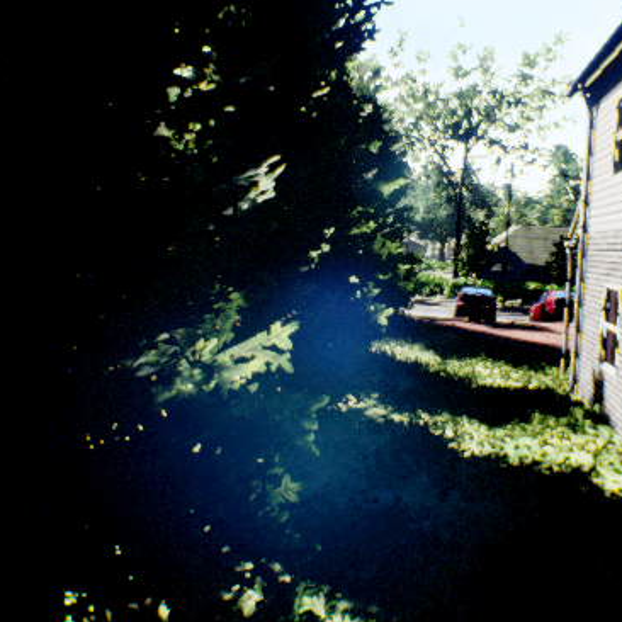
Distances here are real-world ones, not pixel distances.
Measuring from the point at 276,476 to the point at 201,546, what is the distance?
1.73m

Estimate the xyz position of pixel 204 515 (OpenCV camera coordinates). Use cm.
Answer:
(-96, 188, 555)

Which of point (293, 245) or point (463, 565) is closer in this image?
point (463, 565)

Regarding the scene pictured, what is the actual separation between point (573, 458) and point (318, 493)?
3.79m

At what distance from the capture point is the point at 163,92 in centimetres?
417

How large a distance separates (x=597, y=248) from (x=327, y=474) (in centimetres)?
669

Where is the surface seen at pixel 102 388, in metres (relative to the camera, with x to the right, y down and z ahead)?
(-2.07, 0.74, 5.93)

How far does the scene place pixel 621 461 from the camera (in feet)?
24.8

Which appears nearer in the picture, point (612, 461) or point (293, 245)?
point (612, 461)

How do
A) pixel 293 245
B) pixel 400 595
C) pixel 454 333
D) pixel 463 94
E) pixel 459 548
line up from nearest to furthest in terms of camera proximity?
pixel 400 595 → pixel 459 548 → pixel 293 245 → pixel 454 333 → pixel 463 94

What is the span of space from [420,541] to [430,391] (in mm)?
6091

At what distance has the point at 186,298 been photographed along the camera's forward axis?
14.4 feet

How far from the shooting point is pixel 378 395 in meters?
12.7

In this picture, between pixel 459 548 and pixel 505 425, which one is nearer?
pixel 459 548

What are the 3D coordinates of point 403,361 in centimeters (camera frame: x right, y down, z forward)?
(264, 136, 1532)

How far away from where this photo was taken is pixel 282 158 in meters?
9.94

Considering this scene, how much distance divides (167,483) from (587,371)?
8902 mm

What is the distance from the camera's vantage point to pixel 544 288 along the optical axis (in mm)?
46520

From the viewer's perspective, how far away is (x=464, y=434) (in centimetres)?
996

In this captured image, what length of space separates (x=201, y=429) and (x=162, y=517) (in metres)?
0.73

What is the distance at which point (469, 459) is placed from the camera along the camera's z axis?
8808 millimetres

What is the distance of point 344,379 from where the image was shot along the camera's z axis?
9755 millimetres

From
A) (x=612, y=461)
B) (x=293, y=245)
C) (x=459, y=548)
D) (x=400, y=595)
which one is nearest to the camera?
(x=400, y=595)
